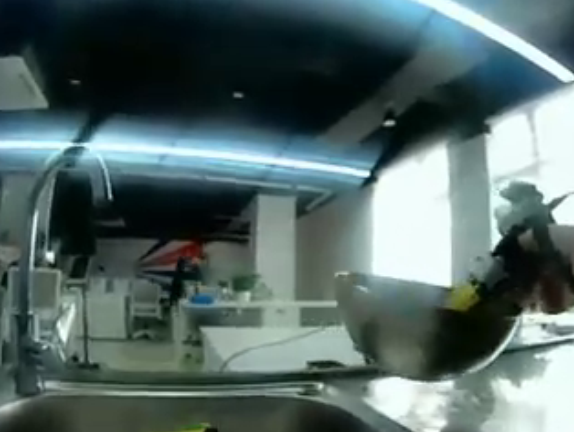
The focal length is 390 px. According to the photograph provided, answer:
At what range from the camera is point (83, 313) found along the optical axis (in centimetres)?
352.9

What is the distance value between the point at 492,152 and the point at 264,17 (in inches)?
86.95

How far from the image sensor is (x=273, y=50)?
2.722 metres

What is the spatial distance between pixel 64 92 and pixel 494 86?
12.092ft

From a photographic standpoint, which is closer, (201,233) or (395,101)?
(395,101)

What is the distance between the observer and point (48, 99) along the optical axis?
2.935 metres

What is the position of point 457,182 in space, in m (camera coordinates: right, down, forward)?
(1.590, -0.361, 3.403)

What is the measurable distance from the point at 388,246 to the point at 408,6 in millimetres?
2797

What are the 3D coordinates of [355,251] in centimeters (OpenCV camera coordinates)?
(83.7, 43.0, 467.7)

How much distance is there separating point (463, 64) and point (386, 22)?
0.770m

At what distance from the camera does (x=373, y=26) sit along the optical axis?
2429 millimetres

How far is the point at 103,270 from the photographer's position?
461.3 centimetres

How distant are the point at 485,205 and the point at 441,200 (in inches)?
22.38

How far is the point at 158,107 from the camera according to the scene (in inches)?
130.89

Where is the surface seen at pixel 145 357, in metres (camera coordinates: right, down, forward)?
(-1.821, 1.689, 4.394)

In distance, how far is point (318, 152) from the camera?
4.226 m

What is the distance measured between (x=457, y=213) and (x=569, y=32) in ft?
6.467

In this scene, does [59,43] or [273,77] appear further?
[273,77]

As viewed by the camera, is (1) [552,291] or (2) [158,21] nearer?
(1) [552,291]

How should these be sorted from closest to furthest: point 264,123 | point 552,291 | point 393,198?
point 552,291 < point 264,123 < point 393,198

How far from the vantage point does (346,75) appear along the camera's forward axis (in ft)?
9.761

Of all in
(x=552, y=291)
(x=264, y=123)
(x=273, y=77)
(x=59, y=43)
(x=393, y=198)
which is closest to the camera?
(x=552, y=291)

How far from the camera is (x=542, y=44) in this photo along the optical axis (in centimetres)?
214.6
